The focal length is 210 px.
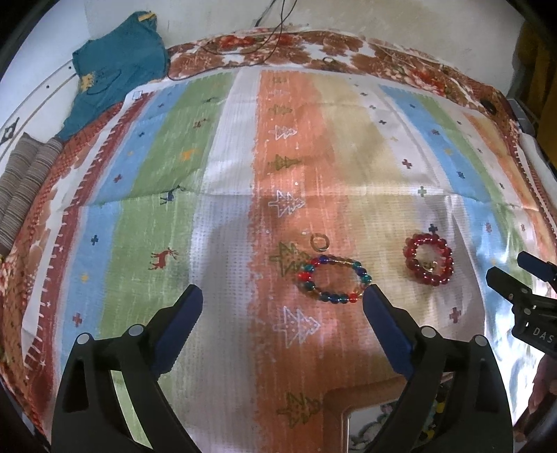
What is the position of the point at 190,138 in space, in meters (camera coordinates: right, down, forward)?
(-0.148, -0.148, 0.301)

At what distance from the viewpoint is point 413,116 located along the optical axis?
0.368 m

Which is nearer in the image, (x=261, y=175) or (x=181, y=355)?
(x=181, y=355)

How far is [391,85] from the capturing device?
1.481 feet

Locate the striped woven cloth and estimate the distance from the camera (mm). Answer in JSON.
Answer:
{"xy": [223, 244], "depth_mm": 218}

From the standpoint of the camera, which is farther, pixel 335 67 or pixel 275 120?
pixel 335 67

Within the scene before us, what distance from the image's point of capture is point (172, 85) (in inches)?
16.82

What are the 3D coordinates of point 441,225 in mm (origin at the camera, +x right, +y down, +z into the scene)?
(217, -6, 232)

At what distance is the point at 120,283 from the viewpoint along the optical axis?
190mm

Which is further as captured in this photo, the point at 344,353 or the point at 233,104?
the point at 233,104

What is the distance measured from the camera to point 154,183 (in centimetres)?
25.6

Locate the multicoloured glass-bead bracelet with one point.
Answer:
[334, 279]

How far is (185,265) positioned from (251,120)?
253 mm

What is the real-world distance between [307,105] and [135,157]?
0.325 metres

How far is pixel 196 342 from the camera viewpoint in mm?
166

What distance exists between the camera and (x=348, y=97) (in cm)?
37.9

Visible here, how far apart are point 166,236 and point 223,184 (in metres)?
0.094

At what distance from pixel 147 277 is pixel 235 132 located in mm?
241

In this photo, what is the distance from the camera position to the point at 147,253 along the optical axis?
209 mm
